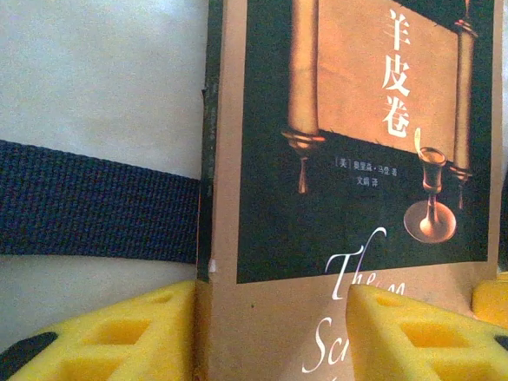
[request] Tell me whether the navy bag strap at 95,199 is above or below the gripper axis in the wrist view, and how far. Answer in cm.
[reply] 3.0 cm up
[request] am i left of the navy bag strap at 95,199
[reply] no
[request] What is the distance that the fingertips are from the cover at 269,312? Answer in cm.
[reply] approximately 0.4 cm
